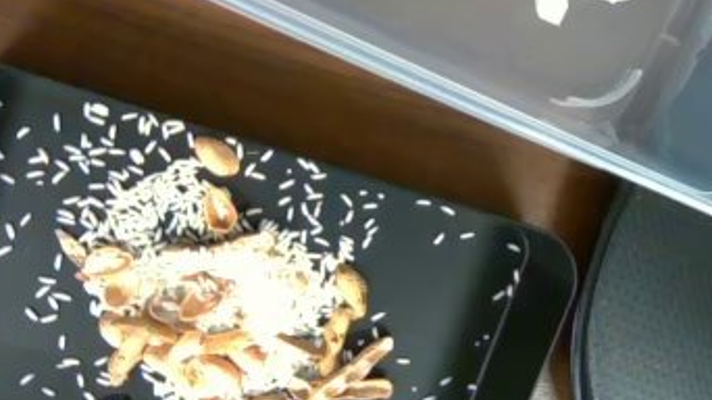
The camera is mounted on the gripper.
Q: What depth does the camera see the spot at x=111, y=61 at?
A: Approximately 11.8 in.
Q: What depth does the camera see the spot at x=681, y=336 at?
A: Approximately 13.5 in.
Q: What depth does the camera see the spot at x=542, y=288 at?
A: Approximately 12.5 in.
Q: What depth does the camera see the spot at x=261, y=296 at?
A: Approximately 12.5 in.
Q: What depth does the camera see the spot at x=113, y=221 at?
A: Approximately 12.2 in.
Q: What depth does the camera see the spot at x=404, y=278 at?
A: Approximately 12.8 in.
